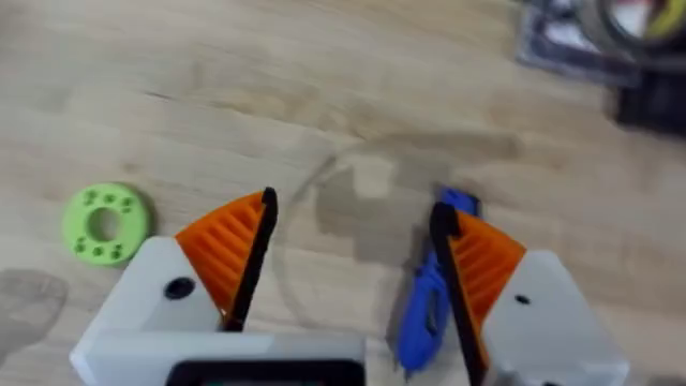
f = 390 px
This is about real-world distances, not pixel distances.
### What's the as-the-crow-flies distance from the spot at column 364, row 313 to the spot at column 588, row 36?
~37.7 cm.

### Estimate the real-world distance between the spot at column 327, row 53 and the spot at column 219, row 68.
~12.0 cm.

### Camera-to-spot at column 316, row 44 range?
~43.4 cm.

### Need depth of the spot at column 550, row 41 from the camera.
~40.6 cm.

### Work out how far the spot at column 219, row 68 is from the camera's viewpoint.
~43.2 cm.

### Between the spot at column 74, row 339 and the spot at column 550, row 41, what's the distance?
~61.0 cm.

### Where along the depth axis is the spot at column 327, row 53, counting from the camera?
~43.4 cm.

